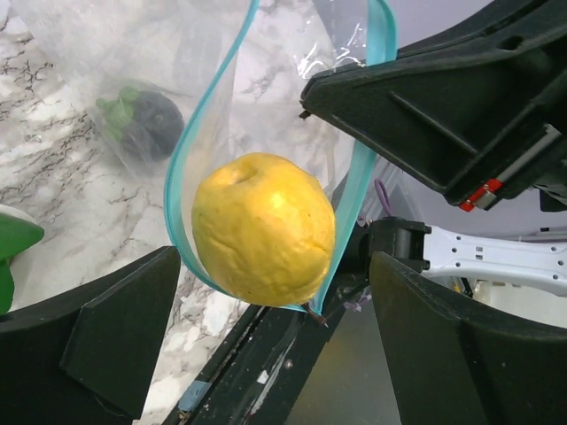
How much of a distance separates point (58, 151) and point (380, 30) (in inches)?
11.33

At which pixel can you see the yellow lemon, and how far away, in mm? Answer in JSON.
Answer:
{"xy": [263, 228], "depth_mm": 145}

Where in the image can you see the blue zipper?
(173,177)

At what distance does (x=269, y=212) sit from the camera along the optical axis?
14.6cm

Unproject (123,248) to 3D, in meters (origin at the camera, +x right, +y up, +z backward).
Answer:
(-0.156, -0.030, -0.331)

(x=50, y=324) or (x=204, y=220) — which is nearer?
(x=50, y=324)

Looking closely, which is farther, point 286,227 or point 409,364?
point 286,227

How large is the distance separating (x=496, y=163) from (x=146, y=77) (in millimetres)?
344

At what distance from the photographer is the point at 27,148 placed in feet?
0.93

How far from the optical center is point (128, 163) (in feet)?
1.12

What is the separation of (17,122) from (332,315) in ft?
1.49

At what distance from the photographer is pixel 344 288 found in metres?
0.54

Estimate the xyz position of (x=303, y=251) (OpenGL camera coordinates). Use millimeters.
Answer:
(8, -15, -151)

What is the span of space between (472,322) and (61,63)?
373mm

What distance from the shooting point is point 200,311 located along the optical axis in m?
0.38

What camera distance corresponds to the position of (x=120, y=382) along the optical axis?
9.9cm

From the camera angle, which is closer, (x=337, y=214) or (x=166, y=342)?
(x=337, y=214)

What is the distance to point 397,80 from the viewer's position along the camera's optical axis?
142 millimetres

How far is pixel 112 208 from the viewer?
1.076 ft
